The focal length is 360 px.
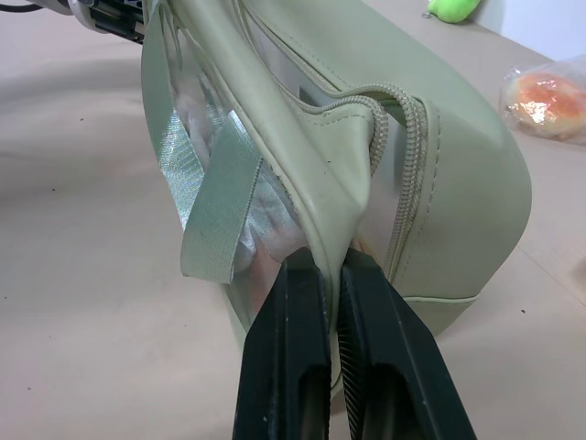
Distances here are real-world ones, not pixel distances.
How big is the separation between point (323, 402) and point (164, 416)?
0.480 feet

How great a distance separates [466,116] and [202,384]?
0.564 ft

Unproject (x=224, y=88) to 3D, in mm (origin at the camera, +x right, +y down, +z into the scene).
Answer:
(-19, -39, 106)

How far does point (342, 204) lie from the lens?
0.087 metres

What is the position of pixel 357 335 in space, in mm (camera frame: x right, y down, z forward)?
(12, 21, 65)

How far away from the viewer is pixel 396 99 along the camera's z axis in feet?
0.308

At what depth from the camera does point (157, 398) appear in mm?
180

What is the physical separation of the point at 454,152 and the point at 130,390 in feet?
0.603

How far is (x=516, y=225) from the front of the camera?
120 mm

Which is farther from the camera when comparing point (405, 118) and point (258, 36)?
point (258, 36)

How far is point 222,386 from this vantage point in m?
0.187

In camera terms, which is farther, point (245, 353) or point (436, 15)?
point (436, 15)

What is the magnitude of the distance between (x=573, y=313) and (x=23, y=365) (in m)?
0.330

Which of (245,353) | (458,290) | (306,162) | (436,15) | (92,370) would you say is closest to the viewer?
(245,353)

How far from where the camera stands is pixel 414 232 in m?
0.104

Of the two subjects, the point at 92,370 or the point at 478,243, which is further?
the point at 92,370

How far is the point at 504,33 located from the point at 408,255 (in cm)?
67.9

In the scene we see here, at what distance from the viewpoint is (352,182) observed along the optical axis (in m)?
0.091

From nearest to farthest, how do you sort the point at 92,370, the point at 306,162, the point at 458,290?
1. the point at 306,162
2. the point at 458,290
3. the point at 92,370

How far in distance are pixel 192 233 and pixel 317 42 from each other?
84 millimetres

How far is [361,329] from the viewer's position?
66 mm

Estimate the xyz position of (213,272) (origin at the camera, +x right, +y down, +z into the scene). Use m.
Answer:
(-0.030, 0.020, 0.140)

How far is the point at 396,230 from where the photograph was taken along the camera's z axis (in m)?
0.101
